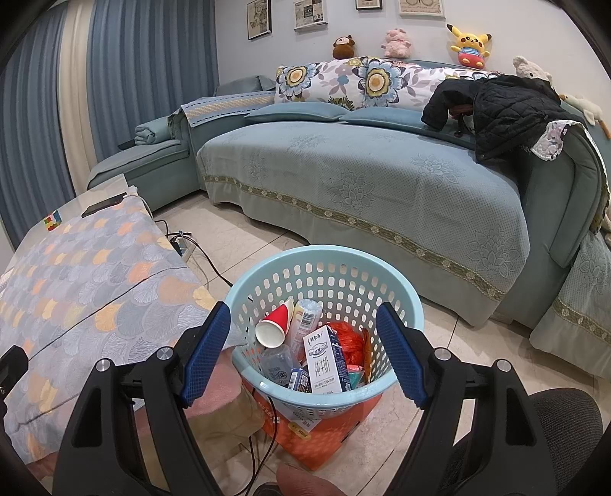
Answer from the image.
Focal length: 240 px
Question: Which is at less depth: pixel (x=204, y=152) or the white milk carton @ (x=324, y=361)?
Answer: The white milk carton @ (x=324, y=361).

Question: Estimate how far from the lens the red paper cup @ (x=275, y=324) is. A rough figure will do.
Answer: 14 inches.

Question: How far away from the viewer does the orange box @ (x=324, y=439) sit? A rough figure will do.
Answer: 14 inches.

